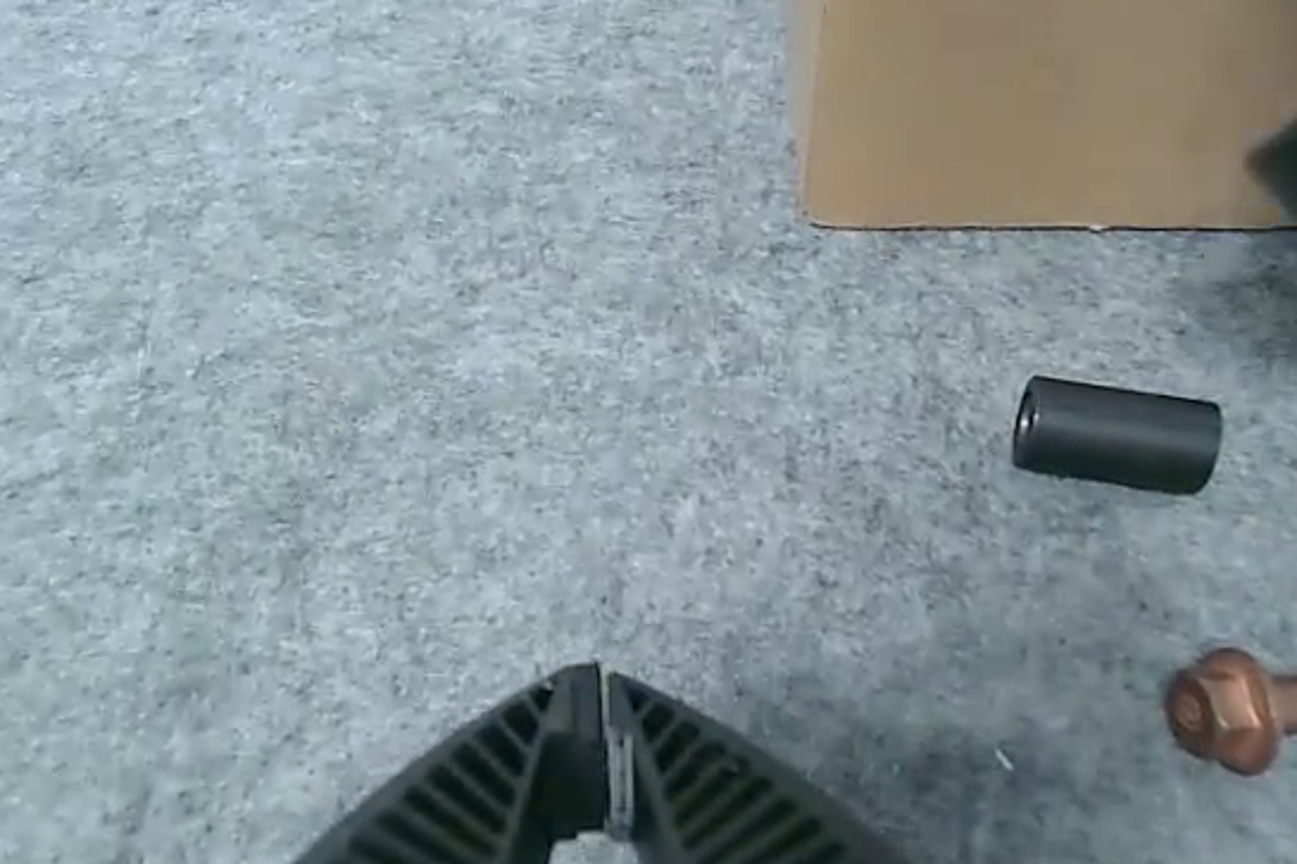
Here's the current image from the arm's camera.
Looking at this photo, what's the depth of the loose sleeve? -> 20.3 centimetres
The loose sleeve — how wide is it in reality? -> 1.9 centimetres
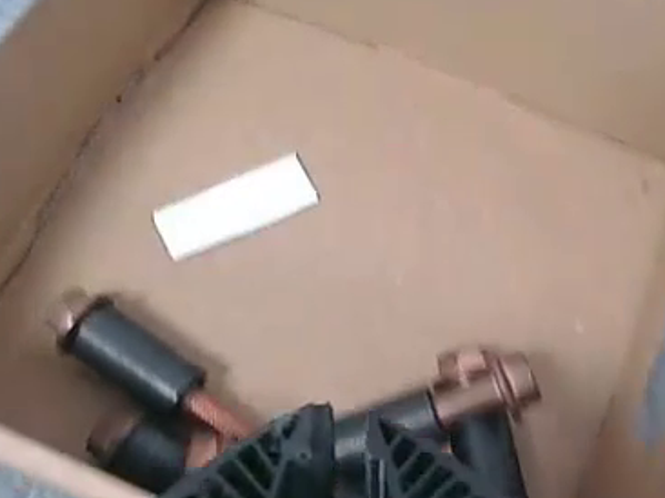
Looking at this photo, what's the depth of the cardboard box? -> 28.3 centimetres
